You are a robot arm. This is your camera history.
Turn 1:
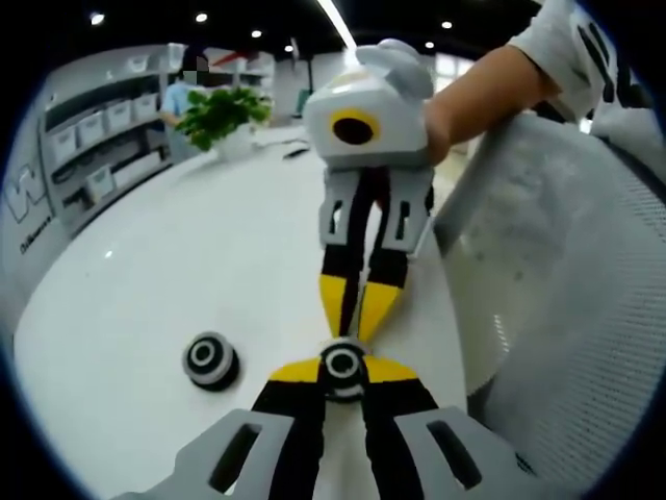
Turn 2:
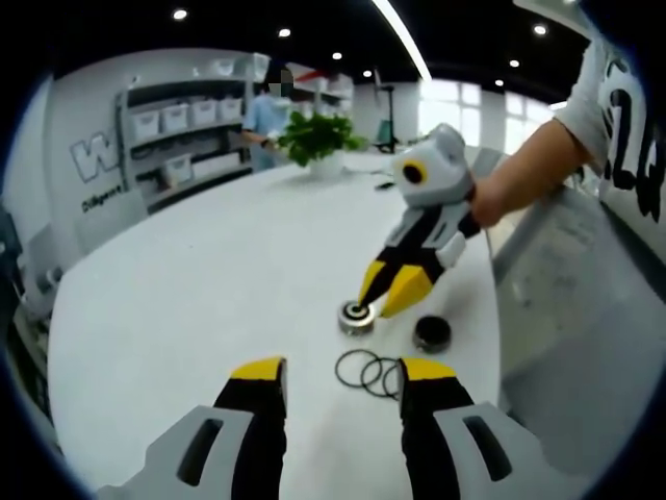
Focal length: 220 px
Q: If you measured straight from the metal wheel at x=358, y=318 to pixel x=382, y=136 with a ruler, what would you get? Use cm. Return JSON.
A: {"estimate_cm": 210.6}
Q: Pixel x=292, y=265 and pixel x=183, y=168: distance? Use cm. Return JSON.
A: {"estimate_cm": 225.4}
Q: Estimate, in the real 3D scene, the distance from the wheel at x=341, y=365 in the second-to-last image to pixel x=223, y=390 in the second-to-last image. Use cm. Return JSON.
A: {"estimate_cm": 8.7}
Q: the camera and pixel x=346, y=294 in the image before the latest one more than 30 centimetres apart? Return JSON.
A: {"estimate": false}
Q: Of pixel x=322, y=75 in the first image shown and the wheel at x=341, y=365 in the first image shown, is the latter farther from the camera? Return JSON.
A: {"estimate": false}
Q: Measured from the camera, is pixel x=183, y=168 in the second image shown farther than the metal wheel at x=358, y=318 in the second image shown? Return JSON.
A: {"estimate": true}
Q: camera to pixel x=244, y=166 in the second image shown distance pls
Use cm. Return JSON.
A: {"estimate_cm": 226.9}
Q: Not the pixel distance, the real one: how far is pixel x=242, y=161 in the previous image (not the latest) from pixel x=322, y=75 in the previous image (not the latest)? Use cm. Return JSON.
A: {"estimate_cm": 457.1}
